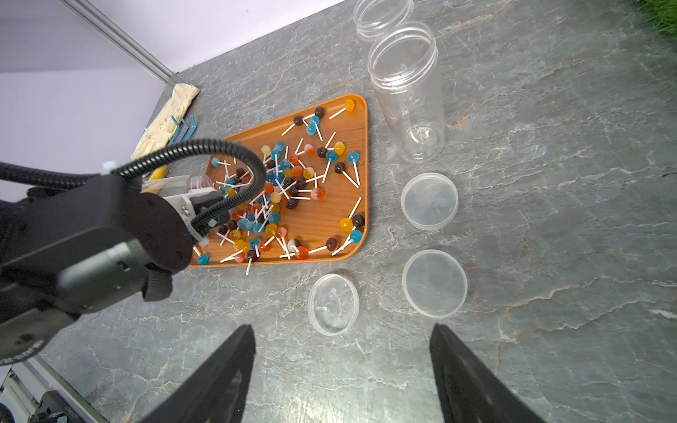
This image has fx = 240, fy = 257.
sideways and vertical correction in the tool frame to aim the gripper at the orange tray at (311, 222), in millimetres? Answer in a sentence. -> The alignment correction needed for the orange tray at (311, 222) in the gripper's own frame is 39 millimetres to the left and 65 millimetres down.
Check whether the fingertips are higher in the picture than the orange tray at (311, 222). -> No.
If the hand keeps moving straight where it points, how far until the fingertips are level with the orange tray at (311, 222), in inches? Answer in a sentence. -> Moving straight along its axis, the tool tip reaches the level of the orange tray at (311, 222) after 7.8 inches.
